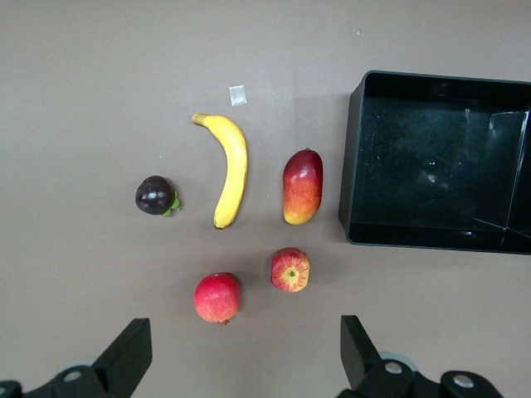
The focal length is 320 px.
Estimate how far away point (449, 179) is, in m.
0.546
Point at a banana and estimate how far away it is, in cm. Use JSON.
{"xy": [224, 128], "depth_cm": 49.8}
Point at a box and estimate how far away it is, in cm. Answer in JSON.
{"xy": [437, 161], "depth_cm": 54.1}
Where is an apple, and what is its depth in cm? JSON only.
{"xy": [290, 264], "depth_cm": 51.0}
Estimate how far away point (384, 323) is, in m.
0.591
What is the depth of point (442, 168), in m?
0.543
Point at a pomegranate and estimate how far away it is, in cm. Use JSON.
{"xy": [216, 296], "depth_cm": 51.2}
